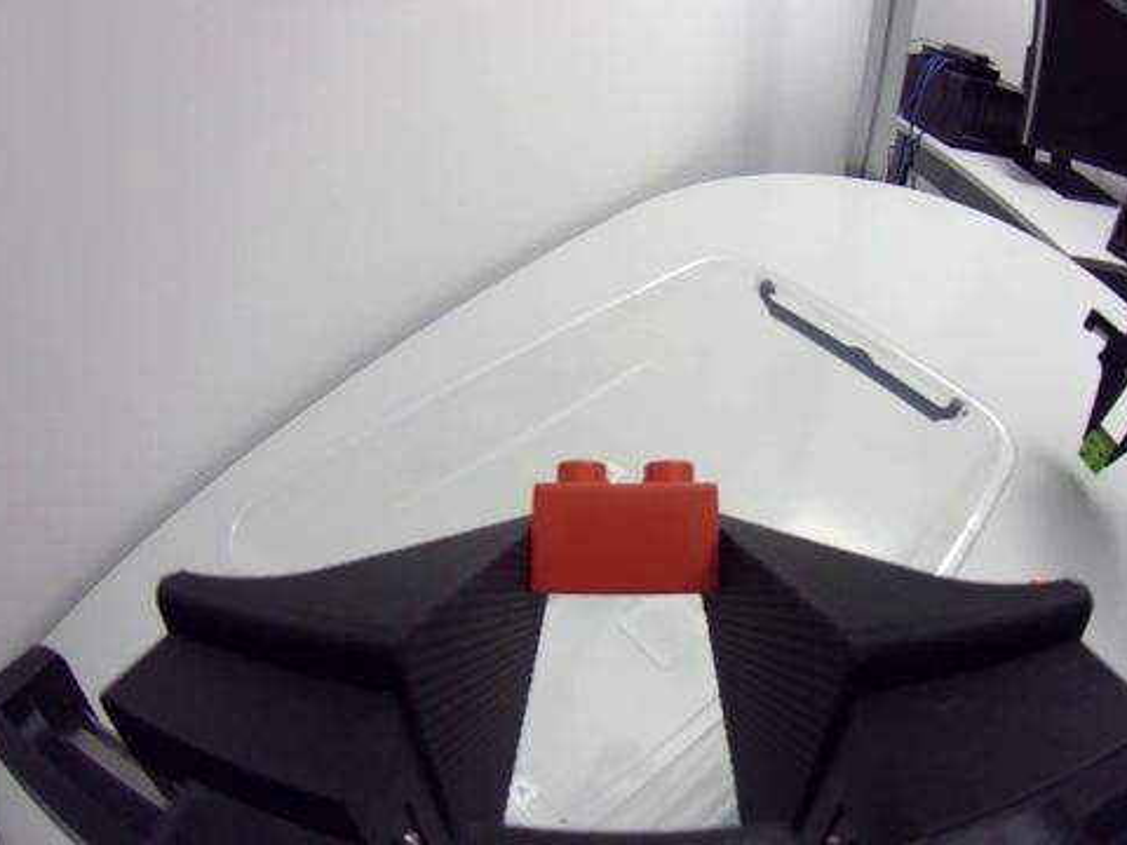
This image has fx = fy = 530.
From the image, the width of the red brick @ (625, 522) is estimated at 0.020 m.
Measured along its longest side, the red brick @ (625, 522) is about 0.033 m.
